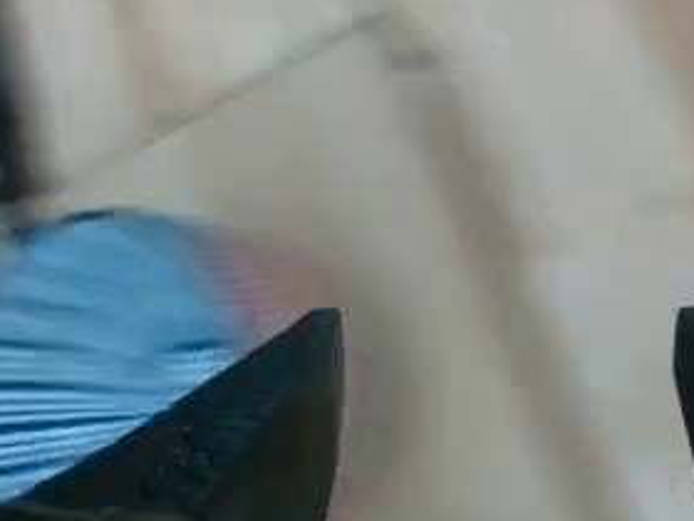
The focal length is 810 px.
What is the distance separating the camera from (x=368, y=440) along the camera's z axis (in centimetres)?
30.3

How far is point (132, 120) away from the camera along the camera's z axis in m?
0.425

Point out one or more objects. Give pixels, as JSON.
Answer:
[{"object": "blurred blue bowl", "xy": [87, 375]}]

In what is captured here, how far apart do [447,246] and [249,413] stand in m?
0.232

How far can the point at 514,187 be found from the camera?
1.125 ft

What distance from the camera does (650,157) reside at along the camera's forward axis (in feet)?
1.055

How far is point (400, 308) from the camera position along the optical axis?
0.306m

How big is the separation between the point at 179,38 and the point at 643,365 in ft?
0.929

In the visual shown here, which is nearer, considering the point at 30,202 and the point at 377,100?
the point at 377,100

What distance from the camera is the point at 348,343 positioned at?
0.312 m

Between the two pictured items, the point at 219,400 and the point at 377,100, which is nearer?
the point at 219,400

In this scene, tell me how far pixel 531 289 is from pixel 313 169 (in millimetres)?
103

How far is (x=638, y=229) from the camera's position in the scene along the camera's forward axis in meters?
0.319

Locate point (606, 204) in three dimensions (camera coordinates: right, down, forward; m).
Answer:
(0.109, -0.023, 0.326)

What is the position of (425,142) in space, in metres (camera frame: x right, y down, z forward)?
(0.031, -0.046, 0.313)

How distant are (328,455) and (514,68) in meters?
0.288

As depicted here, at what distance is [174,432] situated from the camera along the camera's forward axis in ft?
0.241

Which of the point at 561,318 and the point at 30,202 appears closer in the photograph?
the point at 561,318
